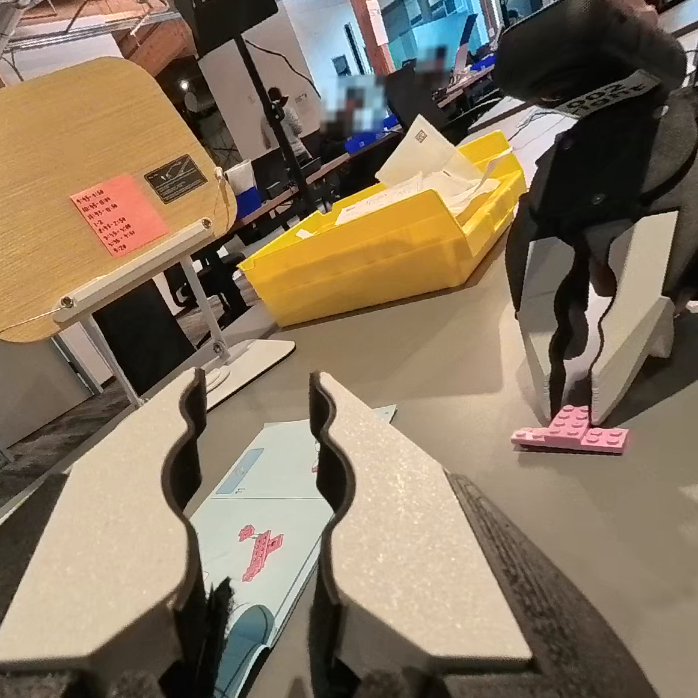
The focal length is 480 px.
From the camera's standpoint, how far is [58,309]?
44.7 centimetres

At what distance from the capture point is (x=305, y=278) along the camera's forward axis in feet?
2.035

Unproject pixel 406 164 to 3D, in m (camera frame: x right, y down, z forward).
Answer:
(0.060, -0.223, 0.682)

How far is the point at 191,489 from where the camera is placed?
9.8 cm

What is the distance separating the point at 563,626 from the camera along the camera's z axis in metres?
0.068

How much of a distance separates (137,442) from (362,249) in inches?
19.15

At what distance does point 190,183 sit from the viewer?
59.6cm

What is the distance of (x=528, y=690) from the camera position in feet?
0.193

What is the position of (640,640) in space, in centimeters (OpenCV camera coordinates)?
(9.4, 9.8, 16.5)

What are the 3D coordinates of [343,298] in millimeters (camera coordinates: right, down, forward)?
(-14, -54, 612)

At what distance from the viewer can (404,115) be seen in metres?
2.629

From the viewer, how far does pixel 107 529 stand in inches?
2.82

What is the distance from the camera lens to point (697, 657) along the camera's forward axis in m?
0.157
